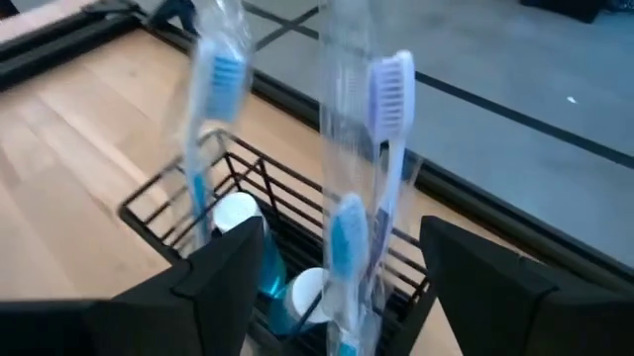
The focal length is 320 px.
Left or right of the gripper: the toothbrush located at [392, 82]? right
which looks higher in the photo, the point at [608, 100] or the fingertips the point at [608, 100]
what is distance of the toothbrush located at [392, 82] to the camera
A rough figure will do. ~11 cm
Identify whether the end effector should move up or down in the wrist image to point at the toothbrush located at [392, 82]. up
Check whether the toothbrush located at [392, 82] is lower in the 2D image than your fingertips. no
